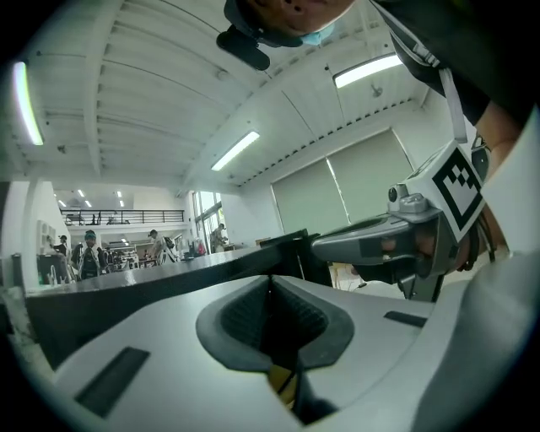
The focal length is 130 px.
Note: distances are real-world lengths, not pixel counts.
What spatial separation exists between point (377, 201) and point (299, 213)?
7.484ft

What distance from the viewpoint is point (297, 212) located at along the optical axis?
12.740ft

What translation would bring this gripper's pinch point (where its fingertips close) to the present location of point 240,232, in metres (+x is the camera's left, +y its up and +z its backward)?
(1.165, -0.675, -4.809)

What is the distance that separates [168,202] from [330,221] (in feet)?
20.72

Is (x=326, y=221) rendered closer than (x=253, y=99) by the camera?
No

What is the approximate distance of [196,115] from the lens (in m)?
1.59

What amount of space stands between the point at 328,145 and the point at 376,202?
2045 mm

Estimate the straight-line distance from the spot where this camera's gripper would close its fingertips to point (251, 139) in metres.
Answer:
2.41

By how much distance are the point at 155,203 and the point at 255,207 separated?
4.23 metres

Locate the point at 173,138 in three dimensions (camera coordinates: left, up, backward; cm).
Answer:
(179.7, 141.4, -184.6)

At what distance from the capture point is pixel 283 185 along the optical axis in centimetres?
399.9

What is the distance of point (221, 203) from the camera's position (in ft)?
17.22

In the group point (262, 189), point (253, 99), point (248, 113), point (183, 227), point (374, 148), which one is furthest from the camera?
point (183, 227)

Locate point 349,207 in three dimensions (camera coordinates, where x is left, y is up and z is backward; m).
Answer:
(-2.225, 0.191, -3.187)

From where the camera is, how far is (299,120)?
229.9cm

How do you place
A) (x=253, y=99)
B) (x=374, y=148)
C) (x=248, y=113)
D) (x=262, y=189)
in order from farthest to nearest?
(x=262, y=189) > (x=374, y=148) > (x=248, y=113) > (x=253, y=99)

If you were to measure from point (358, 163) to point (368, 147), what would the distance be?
0.54 m

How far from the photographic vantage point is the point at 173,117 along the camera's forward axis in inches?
57.11

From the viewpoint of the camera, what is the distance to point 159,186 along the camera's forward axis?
263.1 cm

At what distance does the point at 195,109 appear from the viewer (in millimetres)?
1483

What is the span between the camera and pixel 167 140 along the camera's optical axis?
1.81 m

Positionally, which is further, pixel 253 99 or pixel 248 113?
pixel 248 113

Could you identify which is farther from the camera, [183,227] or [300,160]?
[183,227]

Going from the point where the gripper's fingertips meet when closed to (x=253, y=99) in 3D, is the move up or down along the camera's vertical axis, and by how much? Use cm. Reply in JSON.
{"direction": "up", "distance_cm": 185.9}

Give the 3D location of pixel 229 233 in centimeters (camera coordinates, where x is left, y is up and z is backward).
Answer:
(166.3, -81.4, -520.4)

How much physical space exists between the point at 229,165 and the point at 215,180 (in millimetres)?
910

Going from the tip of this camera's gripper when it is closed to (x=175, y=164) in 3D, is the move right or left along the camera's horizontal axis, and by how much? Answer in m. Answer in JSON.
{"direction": "left", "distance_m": 2.256}
